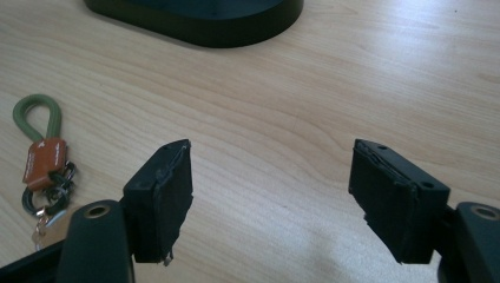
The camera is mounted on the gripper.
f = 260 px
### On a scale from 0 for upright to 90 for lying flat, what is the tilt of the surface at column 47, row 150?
79 deg

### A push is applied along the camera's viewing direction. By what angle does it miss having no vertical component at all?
56 deg

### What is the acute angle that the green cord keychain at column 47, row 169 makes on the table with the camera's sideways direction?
57 deg

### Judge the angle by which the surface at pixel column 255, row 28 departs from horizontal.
87 deg

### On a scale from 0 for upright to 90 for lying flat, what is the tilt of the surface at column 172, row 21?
4 deg

